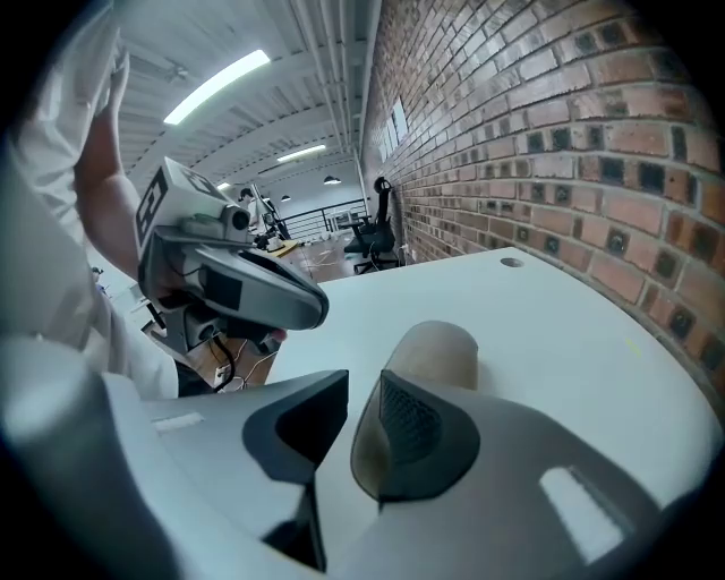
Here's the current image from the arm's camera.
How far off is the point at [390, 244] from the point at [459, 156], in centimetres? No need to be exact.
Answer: 137 centimetres
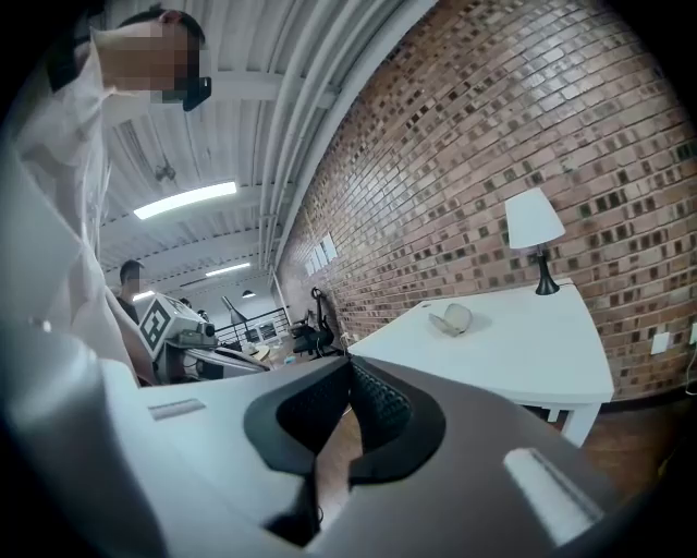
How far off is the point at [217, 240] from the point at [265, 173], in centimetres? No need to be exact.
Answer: 273 centimetres
